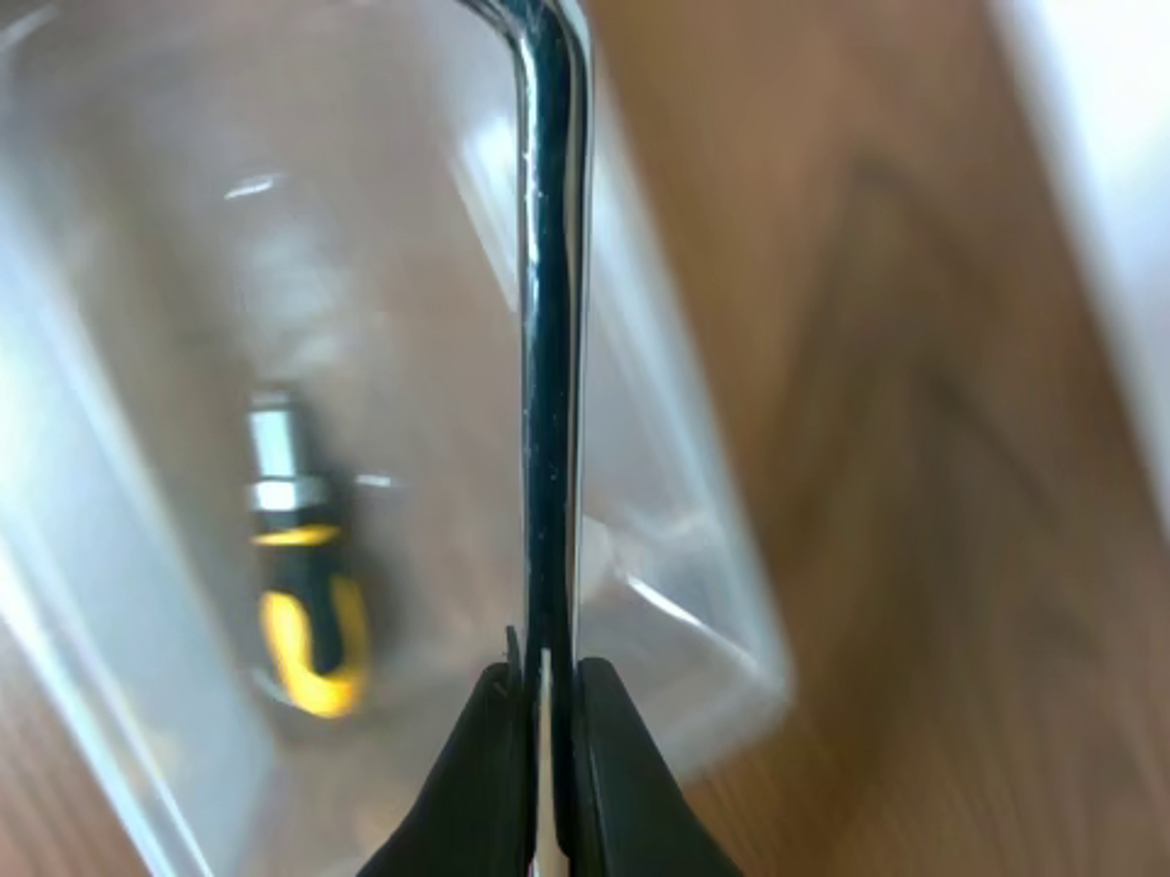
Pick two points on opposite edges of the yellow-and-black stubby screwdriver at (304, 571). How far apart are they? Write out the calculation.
True size: about 12.6 cm
Edge pixels: (274, 387), (329, 716)
Apparent size = sqrt((329 - 274)^2 + (716 - 387)^2) = 334 px
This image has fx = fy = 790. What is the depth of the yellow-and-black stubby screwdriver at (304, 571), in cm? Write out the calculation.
Distance from the camera = focal length * true size / apparent size = 790 * 12.6 / 334 = 29.8 cm
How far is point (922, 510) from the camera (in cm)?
35.9
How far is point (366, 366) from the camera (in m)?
0.300
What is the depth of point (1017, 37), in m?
0.348
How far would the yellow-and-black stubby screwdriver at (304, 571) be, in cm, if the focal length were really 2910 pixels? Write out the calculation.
Distance from the camera = focal length * true size / apparent size = 2910 * 12.6 / 334 = 109.8 cm
